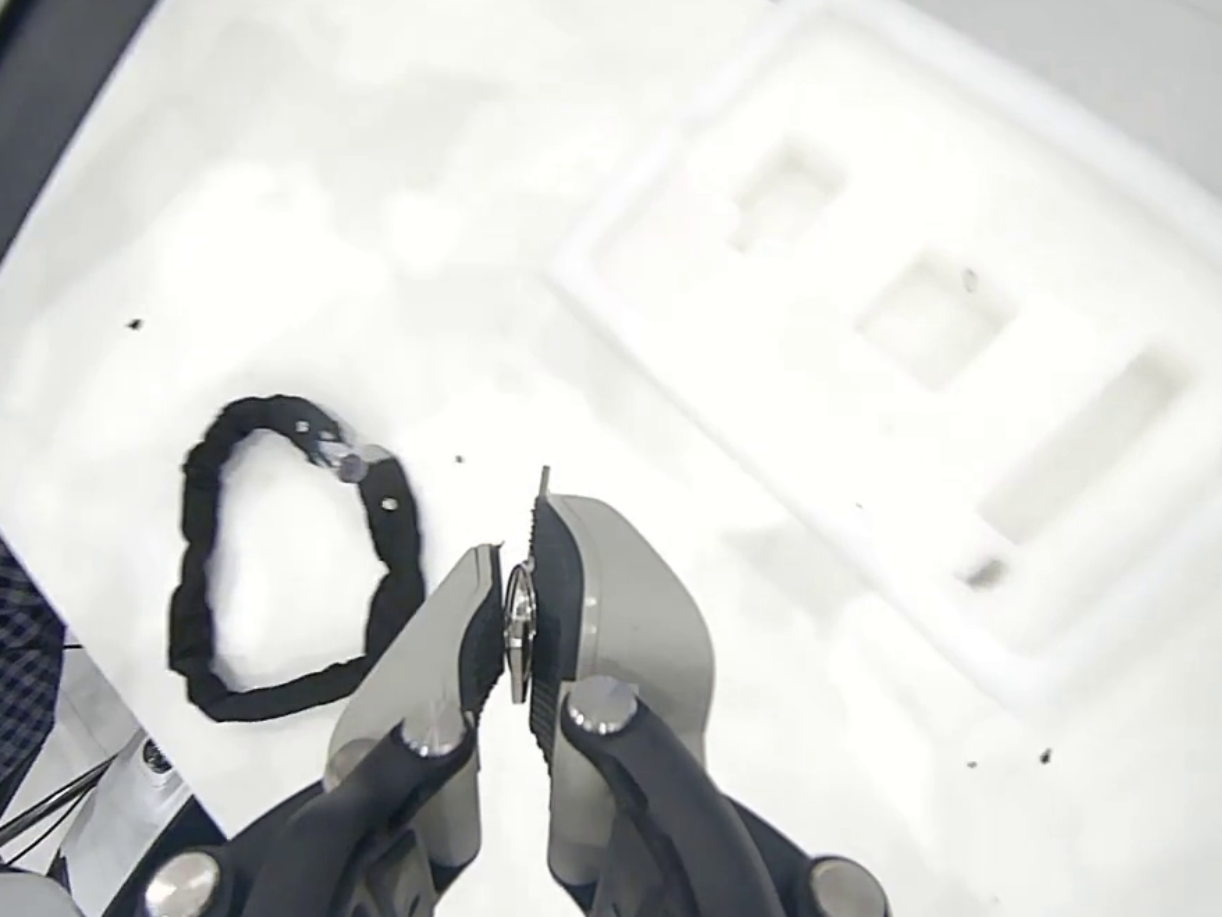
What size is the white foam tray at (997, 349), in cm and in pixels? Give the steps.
Real span ≈ 31.1 cm
Opposite edges: (712, 78), (1214, 542)
Span in the image = √((1214 - 712)² + (542 - 78)²) = 684 px
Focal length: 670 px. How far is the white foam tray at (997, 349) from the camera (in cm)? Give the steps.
Depth = focal length × real span / span in the image = 670 × 31.1 / 684 = 30.5 cm
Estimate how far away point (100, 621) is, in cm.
49.1
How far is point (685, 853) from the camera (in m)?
0.07
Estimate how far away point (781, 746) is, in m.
0.33
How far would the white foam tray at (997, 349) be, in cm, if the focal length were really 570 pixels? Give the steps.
Depth = focal length × real span / span in the image = 570 × 31.1 / 684 = 25.9 cm
